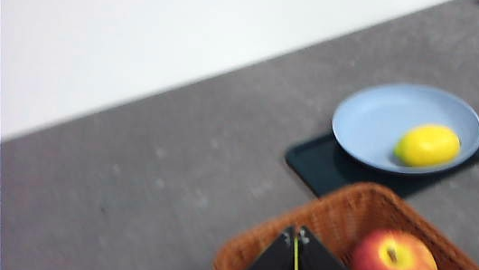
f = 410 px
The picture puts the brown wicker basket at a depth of 0.430 m.
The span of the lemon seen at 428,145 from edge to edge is 0.074 m.
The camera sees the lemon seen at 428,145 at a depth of 0.500 m.
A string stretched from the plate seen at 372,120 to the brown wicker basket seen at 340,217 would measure 0.241 m.
